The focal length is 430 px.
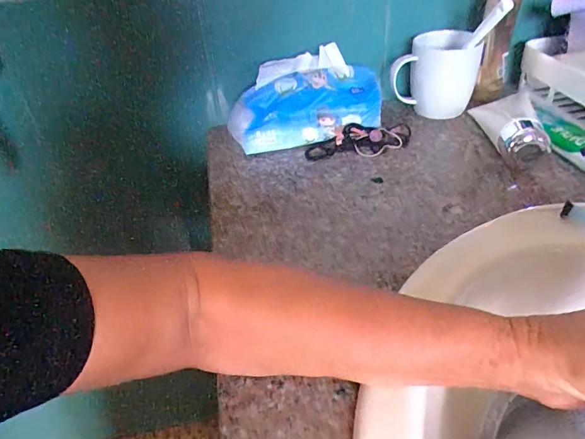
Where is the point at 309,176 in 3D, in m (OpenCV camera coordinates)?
(0.021, -0.053, 0.530)

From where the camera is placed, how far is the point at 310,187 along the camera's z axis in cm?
50.9

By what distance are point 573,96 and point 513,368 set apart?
1.499ft

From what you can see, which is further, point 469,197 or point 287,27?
point 287,27

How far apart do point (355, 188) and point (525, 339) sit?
28.5 centimetres

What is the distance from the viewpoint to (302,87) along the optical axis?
0.54 meters

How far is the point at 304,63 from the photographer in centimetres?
54.2

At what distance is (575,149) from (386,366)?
1.171 ft

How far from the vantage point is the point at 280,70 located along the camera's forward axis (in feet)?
1.80

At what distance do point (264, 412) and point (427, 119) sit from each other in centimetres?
46.4

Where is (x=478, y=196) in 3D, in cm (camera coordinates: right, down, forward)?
(19.6, -2.4, 45.9)

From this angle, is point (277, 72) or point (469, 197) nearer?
point (469, 197)

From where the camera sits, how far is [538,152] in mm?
465

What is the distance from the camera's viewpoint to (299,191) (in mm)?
503

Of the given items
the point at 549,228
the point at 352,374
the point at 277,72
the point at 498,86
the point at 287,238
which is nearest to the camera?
the point at 352,374

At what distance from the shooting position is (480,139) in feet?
1.79

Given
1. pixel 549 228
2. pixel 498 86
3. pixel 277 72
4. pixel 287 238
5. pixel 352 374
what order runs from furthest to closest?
pixel 498 86 → pixel 277 72 → pixel 287 238 → pixel 549 228 → pixel 352 374

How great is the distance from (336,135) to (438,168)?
131 mm

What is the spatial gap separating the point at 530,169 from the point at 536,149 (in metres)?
0.02

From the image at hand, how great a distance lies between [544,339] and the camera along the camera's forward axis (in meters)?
0.23

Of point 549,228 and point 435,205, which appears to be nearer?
point 549,228

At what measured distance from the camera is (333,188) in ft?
1.63

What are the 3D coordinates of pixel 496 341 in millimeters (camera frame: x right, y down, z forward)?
(111, 66, 237)
